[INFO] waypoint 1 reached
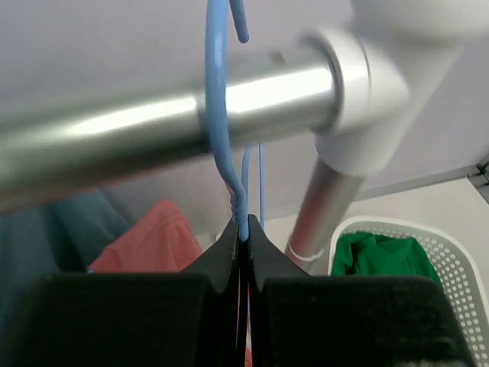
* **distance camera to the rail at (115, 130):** 0.06 metres
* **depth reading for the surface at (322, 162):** 0.11 metres
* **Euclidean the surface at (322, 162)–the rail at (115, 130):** 0.07 metres
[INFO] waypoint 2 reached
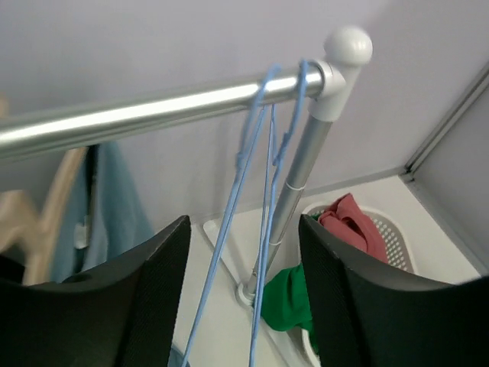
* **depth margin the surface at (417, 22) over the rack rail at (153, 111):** 0.35 metres
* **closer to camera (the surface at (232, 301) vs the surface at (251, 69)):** the surface at (251, 69)
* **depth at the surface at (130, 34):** 0.35 metres
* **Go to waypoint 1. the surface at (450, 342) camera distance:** 0.03 metres
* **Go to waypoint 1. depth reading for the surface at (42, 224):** 0.28 metres
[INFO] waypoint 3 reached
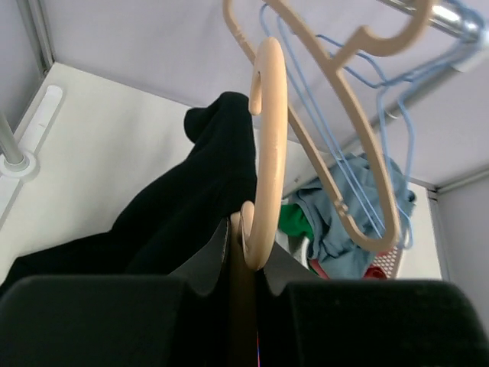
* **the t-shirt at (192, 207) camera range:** 0.24 metres
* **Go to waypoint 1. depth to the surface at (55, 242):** 0.31 metres
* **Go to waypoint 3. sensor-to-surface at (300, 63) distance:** 0.61 metres
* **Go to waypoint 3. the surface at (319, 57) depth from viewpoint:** 0.34 metres
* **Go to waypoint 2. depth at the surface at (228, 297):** 0.60 metres
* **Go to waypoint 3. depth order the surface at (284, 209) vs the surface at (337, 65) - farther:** the surface at (284, 209)
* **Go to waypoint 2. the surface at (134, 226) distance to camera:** 0.51 metres
